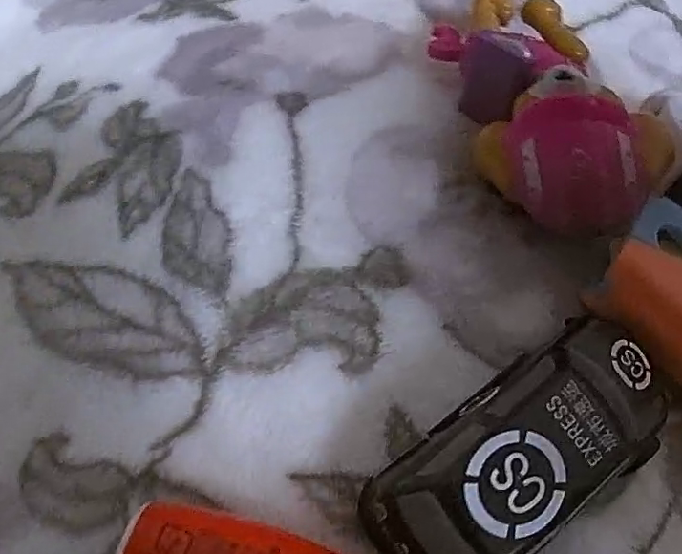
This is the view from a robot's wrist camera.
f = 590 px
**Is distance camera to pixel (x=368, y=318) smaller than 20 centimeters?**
yep

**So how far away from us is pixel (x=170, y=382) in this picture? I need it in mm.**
about 118 millimeters

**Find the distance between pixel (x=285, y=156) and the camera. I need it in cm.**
about 14.7 centimeters

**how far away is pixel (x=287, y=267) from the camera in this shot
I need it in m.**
about 0.132 meters

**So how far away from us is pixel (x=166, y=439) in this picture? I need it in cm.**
about 11.3 centimeters

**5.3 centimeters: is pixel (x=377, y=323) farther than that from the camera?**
yep

